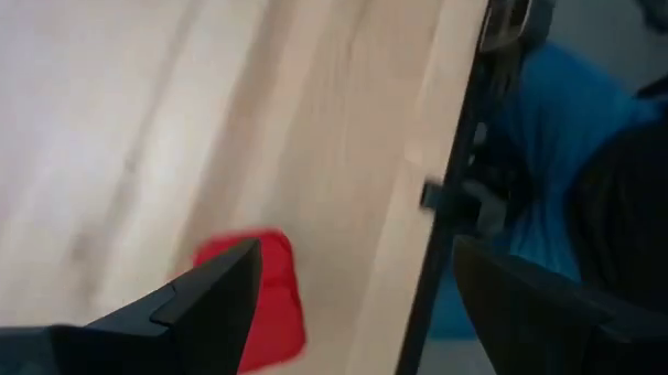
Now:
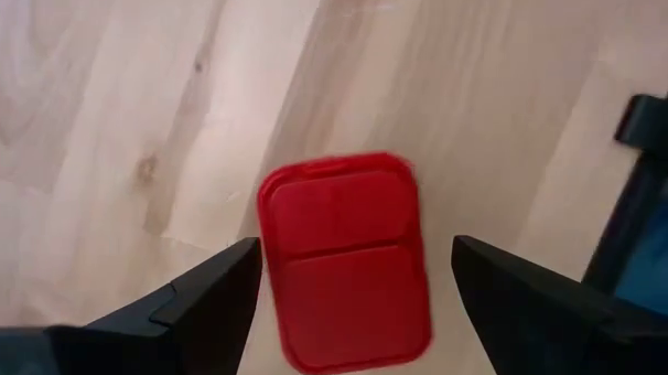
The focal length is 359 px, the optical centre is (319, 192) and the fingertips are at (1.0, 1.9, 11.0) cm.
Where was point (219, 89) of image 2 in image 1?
[150, 181]
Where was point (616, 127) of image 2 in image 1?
[420, 197]
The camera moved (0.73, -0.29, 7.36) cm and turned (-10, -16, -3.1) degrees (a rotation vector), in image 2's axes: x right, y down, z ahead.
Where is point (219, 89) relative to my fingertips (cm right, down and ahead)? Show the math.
Match in image 1: (150, 181)
Lens distortion: small
Without the rotation = (150, 181) rotated by (10, 16, 3.1) degrees = (261, 115)
Disparity in x = 261 - 219 = 42 px
Pixels from centre = 261 - 319 = -58 px
Depth = (focal length × move right - pixels from centre × move ahead) / disparity = (359 × 0.73 - (-58) × 7.36) / 42 = (262.07 - (-426.88)) / 42 = 688.95 / 42 = 16.4 cm
Right of the camera = (x - centre x) × depth / focal length = (219 - 319) × 16.4 / 359 = -4.6 cm
Down from the camera = (y - centre y) × depth / focal length = (89 - 192) × 16.4 / 359 = -4.7 cm
Offset = (right, down, depth) - fingertips = (-4.6, -4.7, 16.4) - (1.0, 1.9, 11.0) = (-5.6, -6.6, 5.4) cm
Between the fingers? no
